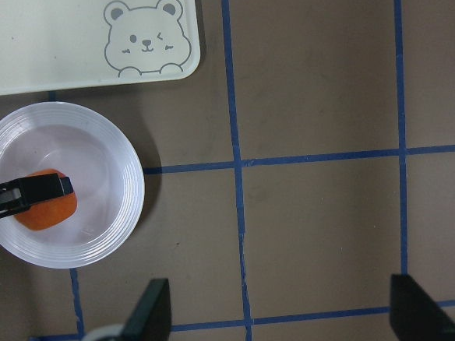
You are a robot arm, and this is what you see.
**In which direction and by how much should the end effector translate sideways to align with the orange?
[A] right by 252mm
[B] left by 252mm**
B

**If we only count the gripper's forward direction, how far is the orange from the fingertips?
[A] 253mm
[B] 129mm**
A

